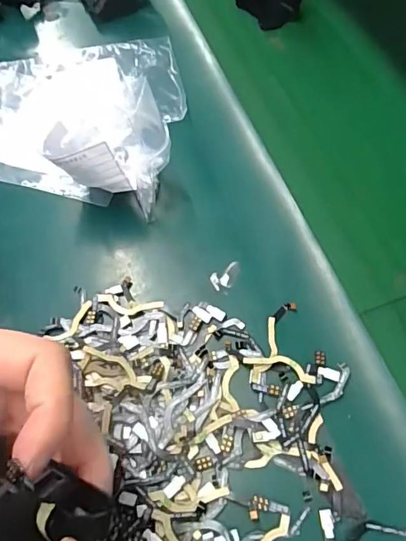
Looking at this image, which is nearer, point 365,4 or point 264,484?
point 264,484

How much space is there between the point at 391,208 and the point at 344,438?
0.15m

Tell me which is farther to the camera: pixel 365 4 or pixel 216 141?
pixel 365 4

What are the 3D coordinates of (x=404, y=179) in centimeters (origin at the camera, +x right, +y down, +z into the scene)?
(13.5, -6.1, 31.5)

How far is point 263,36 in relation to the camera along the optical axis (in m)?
0.39

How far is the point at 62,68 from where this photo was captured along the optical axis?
0.36m

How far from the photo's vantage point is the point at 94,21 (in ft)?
1.29

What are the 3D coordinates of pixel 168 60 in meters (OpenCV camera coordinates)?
(-0.027, -0.164, 0.364)

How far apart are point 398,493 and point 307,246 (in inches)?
5.19

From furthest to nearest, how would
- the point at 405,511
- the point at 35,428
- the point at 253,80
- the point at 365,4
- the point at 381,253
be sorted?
the point at 365,4
the point at 253,80
the point at 381,253
the point at 405,511
the point at 35,428

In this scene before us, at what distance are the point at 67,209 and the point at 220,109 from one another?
0.13m

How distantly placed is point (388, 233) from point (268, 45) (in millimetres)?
194

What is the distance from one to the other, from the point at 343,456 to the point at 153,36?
0.34 m

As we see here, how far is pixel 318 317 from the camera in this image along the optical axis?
10.19 inches

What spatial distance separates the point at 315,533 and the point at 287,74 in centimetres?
31.1

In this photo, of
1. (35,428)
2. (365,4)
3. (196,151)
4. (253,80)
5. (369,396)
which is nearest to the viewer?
(35,428)

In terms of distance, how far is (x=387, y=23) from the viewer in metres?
0.60

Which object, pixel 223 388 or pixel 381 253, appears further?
pixel 381 253

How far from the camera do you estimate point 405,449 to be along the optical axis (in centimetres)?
22.8

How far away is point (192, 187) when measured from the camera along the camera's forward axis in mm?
310

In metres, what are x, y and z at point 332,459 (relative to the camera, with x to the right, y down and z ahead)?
(0.062, 0.090, 0.228)

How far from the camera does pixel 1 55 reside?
0.38 meters

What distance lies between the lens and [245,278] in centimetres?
27.4
